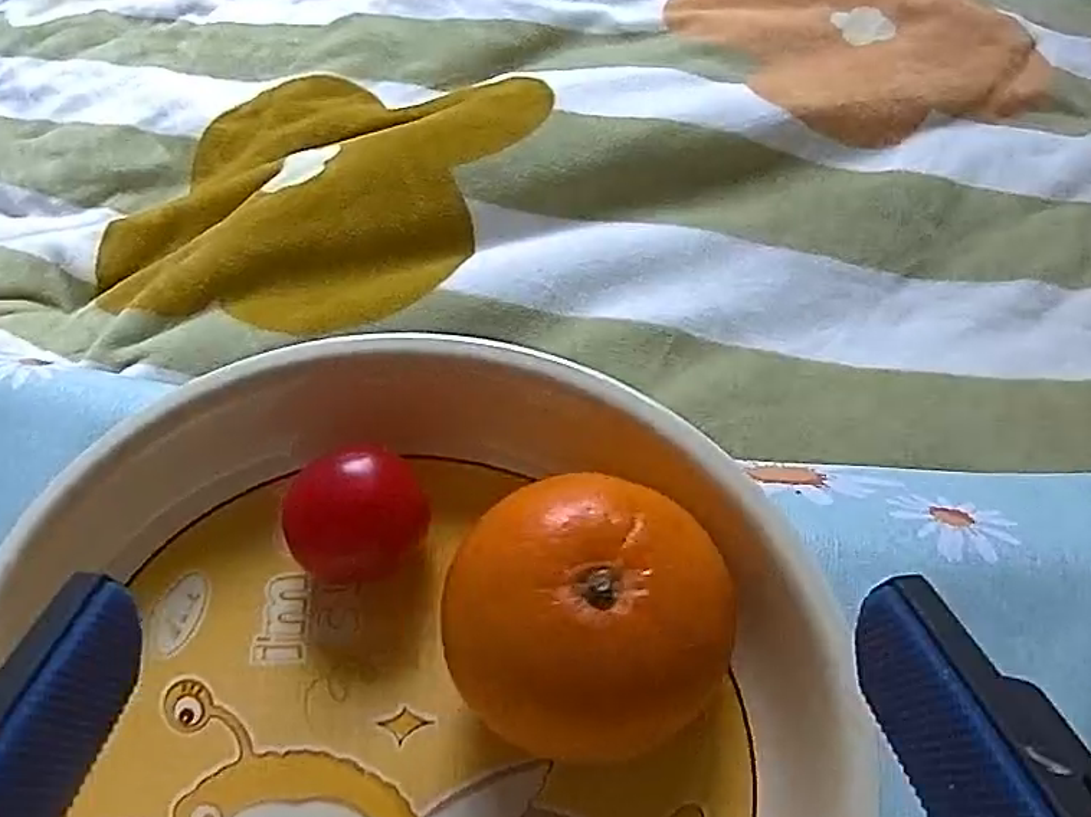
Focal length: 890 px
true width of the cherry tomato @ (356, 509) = 3.3 centimetres
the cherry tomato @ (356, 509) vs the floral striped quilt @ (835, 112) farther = The floral striped quilt
